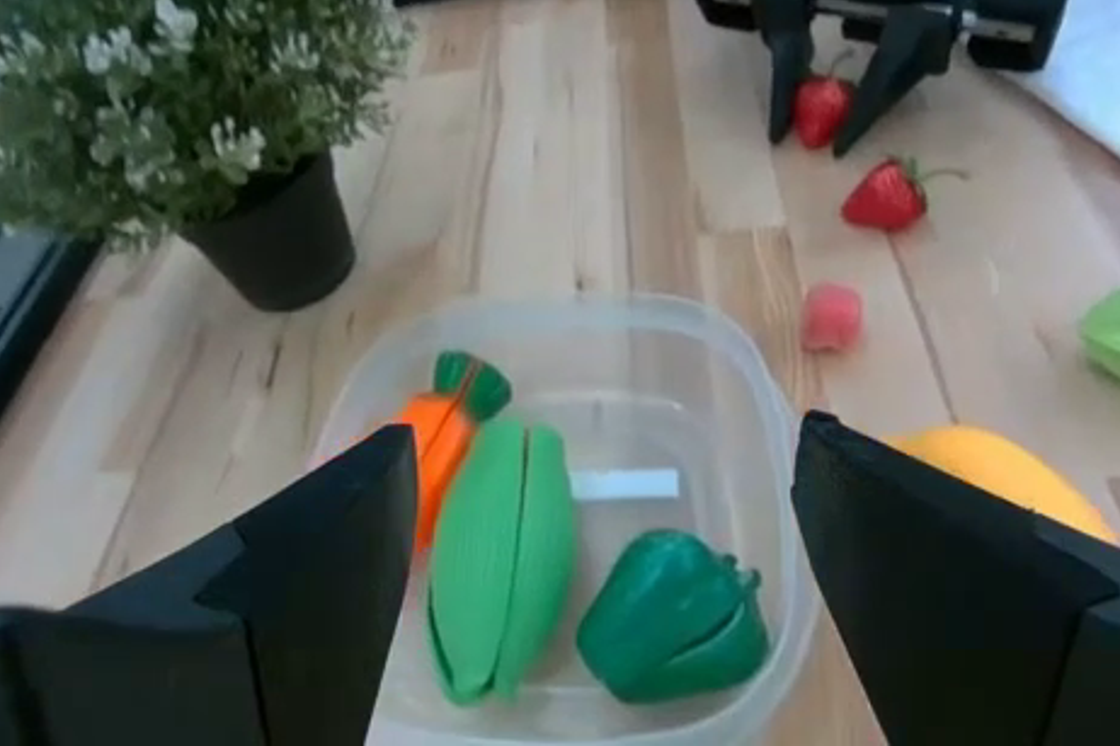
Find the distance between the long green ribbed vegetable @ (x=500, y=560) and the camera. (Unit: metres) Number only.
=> 0.247
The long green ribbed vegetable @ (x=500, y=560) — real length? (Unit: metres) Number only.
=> 0.088
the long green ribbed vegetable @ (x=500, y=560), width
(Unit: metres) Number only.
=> 0.047
